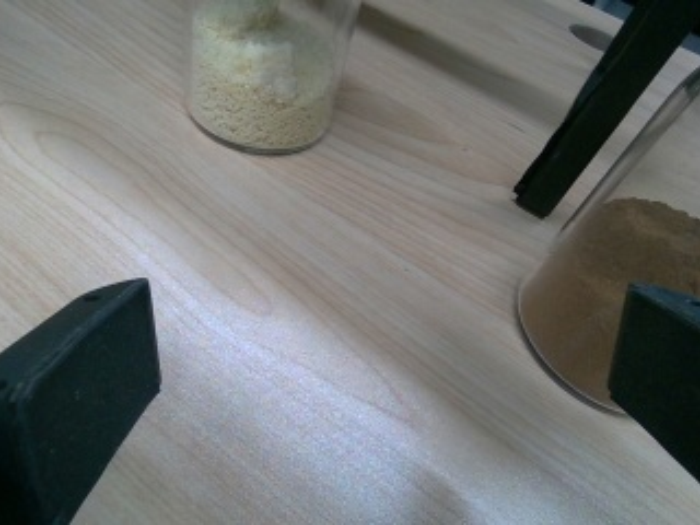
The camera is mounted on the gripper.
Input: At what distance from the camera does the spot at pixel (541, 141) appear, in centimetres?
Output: The spot at pixel (541, 141) sits about 24.0 centimetres away.
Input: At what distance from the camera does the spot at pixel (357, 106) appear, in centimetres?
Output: The spot at pixel (357, 106) sits about 21.9 centimetres away.
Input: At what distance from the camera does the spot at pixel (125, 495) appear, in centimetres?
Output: The spot at pixel (125, 495) sits about 9.6 centimetres away.
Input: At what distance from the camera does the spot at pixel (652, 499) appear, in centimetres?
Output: The spot at pixel (652, 499) sits about 12.6 centimetres away.
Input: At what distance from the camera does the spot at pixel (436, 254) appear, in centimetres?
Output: The spot at pixel (436, 254) sits about 16.7 centimetres away.
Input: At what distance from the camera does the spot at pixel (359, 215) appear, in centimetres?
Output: The spot at pixel (359, 215) sits about 17.0 centimetres away.
